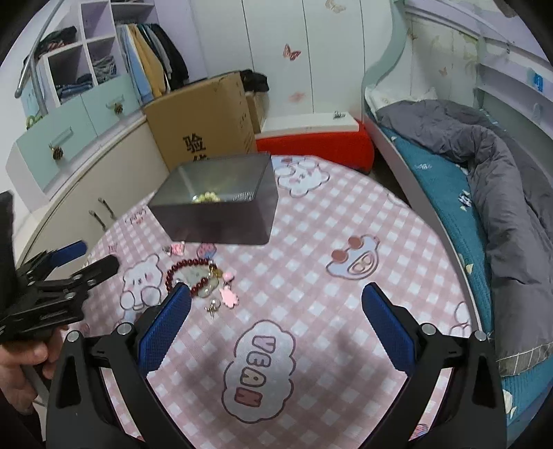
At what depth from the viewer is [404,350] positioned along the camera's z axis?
59mm

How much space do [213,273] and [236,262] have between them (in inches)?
1.13

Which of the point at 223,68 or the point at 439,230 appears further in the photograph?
the point at 223,68

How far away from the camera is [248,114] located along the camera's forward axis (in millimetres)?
1077

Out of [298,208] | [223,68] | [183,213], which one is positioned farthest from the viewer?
[223,68]

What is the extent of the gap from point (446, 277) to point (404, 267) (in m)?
0.055

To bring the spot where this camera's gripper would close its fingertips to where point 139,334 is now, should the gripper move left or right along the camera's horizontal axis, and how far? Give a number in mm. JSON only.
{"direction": "left", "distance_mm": 53}

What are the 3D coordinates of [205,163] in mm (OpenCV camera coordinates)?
(-98, -87, 278)

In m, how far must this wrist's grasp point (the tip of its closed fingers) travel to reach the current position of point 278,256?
0.101

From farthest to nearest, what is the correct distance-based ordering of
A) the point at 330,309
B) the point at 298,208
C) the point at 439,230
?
the point at 439,230 → the point at 298,208 → the point at 330,309

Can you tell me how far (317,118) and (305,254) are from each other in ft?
4.396

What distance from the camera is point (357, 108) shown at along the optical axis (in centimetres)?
134.3

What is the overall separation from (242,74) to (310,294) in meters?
1.254

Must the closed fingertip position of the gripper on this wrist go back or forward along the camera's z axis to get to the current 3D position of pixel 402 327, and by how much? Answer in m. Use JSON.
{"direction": "back", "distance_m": 0.064}

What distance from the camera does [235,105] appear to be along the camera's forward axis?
0.855 m

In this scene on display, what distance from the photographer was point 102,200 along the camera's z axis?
61.8 centimetres

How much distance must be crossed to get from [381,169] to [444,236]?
3.411 feet

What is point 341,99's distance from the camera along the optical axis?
4.289ft

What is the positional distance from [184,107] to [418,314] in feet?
3.356

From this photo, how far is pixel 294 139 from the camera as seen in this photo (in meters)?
1.235

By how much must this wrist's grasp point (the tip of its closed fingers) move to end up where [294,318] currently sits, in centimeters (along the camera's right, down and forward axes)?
(1.6, 4.8, 5.0)

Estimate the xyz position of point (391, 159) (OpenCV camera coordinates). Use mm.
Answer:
(625, -360, 996)

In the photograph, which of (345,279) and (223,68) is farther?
(223,68)

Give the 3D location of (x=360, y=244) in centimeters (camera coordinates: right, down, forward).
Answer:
(9.3, 2.0, 22.2)

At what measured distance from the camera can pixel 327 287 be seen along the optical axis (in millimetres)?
195

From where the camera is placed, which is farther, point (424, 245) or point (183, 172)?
point (183, 172)

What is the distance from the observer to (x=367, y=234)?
228mm
